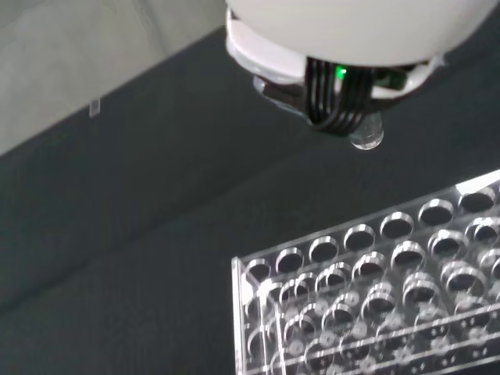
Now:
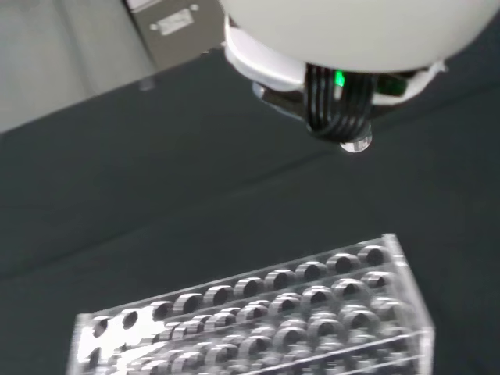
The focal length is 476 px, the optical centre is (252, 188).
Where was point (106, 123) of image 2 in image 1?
[209, 71]
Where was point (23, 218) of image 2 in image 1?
[141, 176]
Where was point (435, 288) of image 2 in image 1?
out of view
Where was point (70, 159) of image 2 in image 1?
[179, 113]
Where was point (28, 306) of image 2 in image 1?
[162, 262]
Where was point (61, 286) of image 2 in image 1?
[193, 239]
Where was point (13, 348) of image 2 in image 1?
[154, 305]
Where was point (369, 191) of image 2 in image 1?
out of view
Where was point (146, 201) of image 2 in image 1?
[267, 143]
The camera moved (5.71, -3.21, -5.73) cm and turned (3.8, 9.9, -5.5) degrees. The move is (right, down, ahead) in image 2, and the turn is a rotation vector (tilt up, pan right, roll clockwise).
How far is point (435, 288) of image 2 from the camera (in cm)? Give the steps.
Match in image 1: out of view, so can't triangulate
Depth ≈ 40.4 cm
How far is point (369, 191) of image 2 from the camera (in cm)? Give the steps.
Match in image 1: out of view, so can't triangulate
Depth ≈ 49.7 cm
